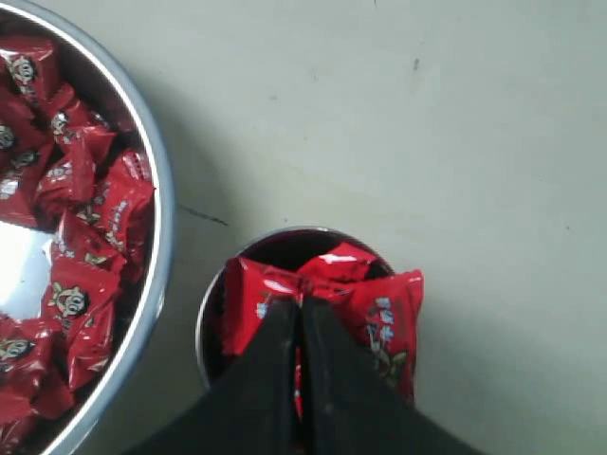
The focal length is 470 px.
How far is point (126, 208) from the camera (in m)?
0.192
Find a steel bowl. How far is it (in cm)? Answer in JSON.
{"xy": [100, 81], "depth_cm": 20.9}
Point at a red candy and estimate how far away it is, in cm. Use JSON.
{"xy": [346, 264], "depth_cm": 14.3}
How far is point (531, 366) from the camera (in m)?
0.218
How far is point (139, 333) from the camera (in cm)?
17.2
